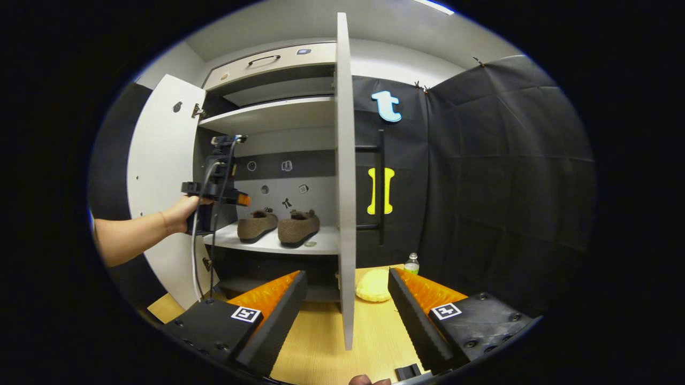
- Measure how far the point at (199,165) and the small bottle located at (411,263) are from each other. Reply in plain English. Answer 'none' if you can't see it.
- ~919mm
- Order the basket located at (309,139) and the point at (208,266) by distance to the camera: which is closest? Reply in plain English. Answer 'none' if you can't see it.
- none
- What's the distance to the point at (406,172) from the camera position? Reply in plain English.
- 1089mm.
